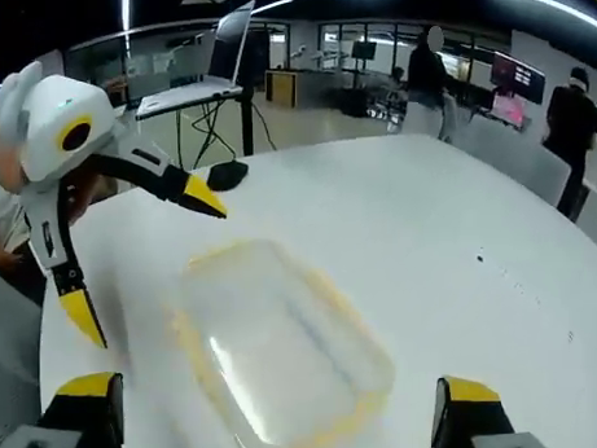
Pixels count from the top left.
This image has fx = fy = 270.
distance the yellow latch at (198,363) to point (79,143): 209 millimeters.
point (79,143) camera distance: 132 millimeters.
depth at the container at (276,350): 233 millimeters.
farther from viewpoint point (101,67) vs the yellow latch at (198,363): Point (101,67).
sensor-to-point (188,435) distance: 155 millimeters.
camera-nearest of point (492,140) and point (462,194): Point (462,194).
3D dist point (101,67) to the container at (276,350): 5720 millimeters.
